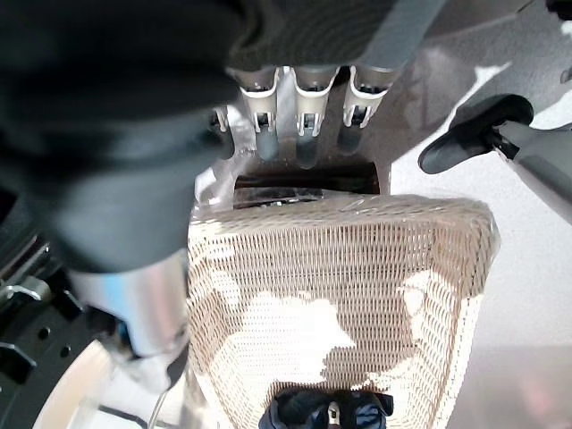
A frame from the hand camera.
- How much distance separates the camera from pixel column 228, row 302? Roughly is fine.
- Roughly 42 cm.
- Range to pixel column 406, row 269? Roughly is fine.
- Roughly 37 cm.
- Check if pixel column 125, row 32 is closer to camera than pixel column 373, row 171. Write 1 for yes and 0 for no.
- 1
